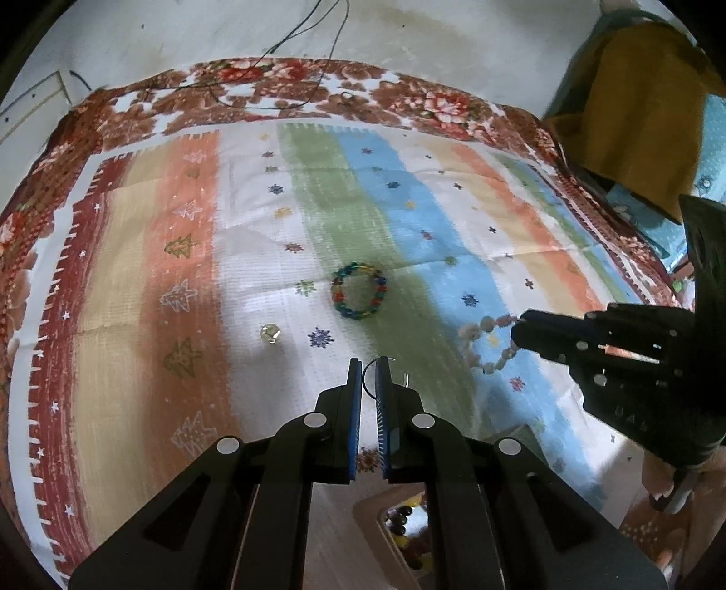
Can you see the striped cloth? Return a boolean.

true

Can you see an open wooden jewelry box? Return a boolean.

true

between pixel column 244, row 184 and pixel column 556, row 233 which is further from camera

Pixel column 556, row 233 is further.

